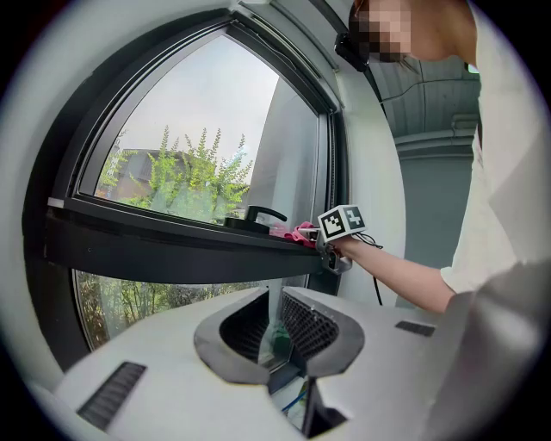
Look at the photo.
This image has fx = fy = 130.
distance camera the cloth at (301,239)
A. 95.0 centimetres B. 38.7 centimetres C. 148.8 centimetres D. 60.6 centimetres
B.
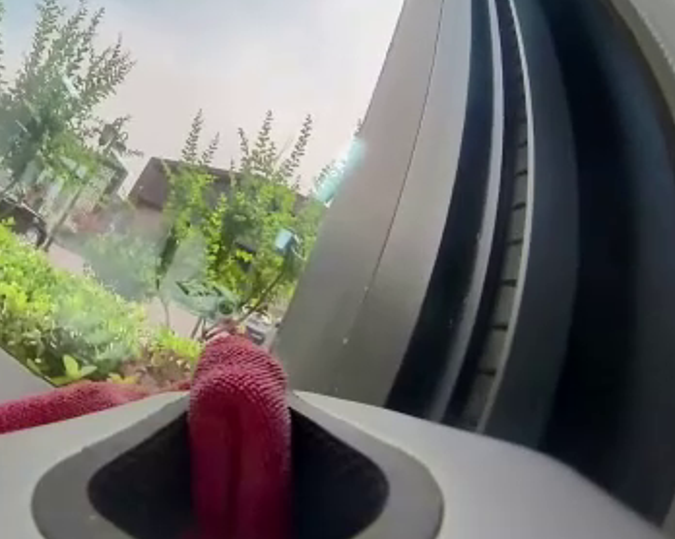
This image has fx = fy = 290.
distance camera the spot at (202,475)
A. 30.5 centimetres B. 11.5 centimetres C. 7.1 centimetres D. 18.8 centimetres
C.
